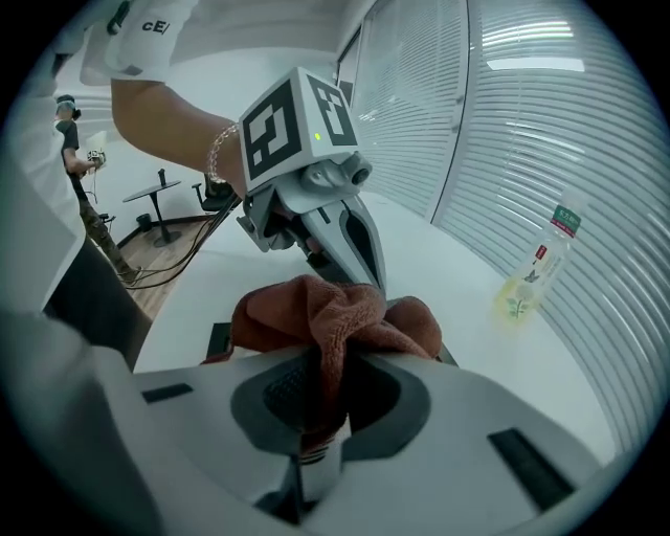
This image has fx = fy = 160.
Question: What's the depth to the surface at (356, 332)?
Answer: 8.6 cm

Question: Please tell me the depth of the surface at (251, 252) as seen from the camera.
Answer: 25.6 cm

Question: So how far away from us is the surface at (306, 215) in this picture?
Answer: 10.9 cm

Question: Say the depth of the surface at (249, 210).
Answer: 11.8 cm

